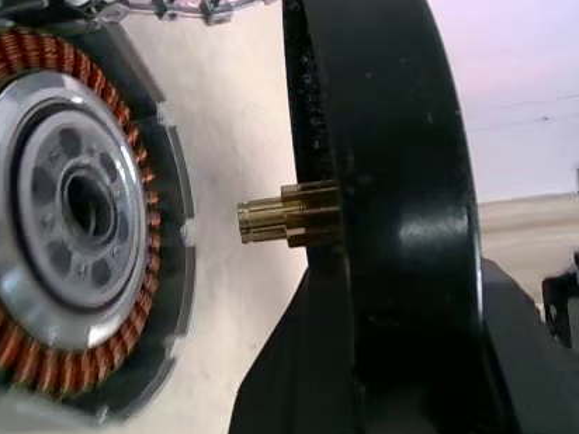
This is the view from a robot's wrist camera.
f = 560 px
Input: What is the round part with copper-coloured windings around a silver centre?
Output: A motor stator
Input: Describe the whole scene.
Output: A large black curved part fills the middle and right of the view, with a short brass-coloured shaft pointing left from it. On the left is a round silver part ringed by copper windings and set in a dark frame, with a bit of clear plastic above it. The surface behind them is pale, and the image is slightly blurred.
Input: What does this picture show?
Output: A close-up of a brass-coloured, splined shaft sticking out from a black part, with a round motor part wound in copper on the left.
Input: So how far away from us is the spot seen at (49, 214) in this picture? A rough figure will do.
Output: Its depth is about 4in.
